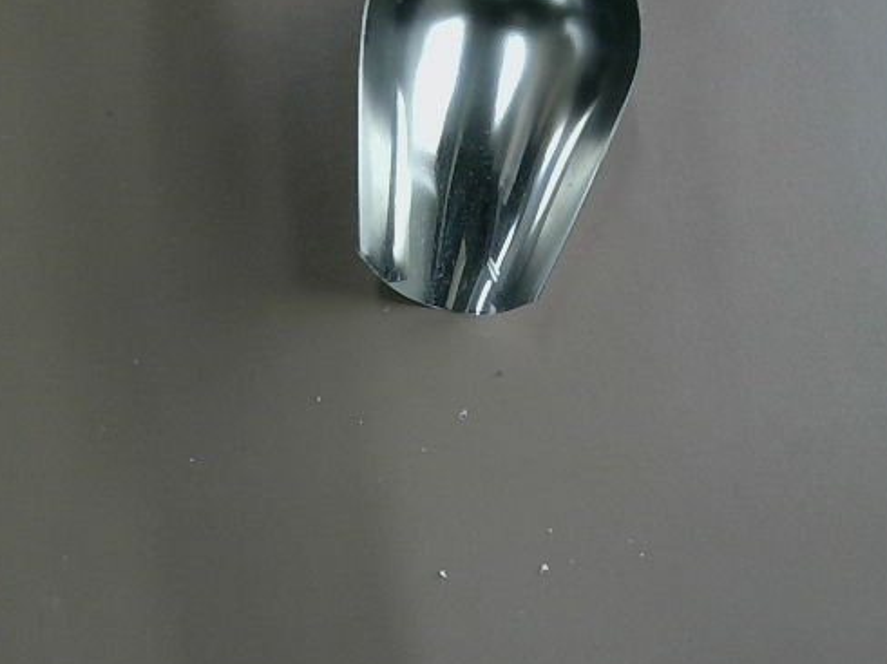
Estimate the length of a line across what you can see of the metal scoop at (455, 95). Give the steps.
True span ≈ 9.6 cm
Opposite edges: (357, 95), (627, 95)
Span in the image = 627 - 357 = 270 px
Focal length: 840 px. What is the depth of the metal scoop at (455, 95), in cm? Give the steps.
Distance = focal length × true span / span in the image = 840 × 9.6 / 270 = 29.9 cm
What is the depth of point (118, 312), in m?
0.327
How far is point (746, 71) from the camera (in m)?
0.331
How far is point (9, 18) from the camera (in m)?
0.327
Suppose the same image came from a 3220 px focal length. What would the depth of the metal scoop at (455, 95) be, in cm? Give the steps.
Distance = focal length × true span / span in the image = 3220 × 9.6 / 270 = 114.5 cm
